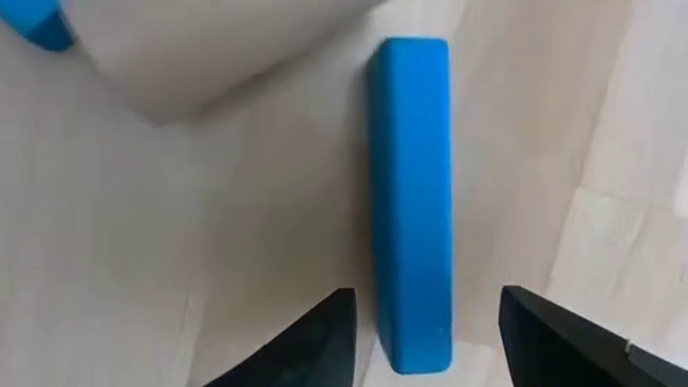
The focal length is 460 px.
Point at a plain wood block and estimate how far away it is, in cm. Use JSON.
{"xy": [223, 40], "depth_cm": 8.8}
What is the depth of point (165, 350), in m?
0.121
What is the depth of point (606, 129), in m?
0.134
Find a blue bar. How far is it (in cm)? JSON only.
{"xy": [410, 195], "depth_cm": 10.1}
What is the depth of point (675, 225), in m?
0.143
